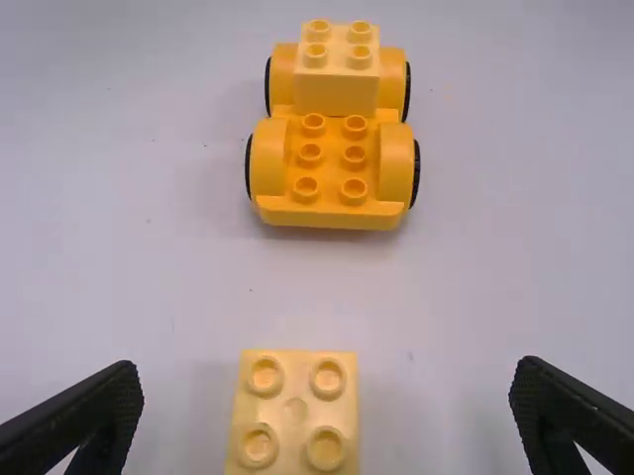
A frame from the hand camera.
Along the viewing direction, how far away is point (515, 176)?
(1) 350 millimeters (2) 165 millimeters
(2)

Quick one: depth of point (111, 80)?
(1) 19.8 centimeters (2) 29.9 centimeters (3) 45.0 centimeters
(1)

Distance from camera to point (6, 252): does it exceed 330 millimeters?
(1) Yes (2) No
(2)

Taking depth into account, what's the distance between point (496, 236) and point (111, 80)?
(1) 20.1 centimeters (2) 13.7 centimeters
(1)

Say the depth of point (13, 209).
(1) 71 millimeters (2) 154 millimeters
(2)

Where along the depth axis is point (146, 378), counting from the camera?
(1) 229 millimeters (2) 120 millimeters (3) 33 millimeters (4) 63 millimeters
(2)

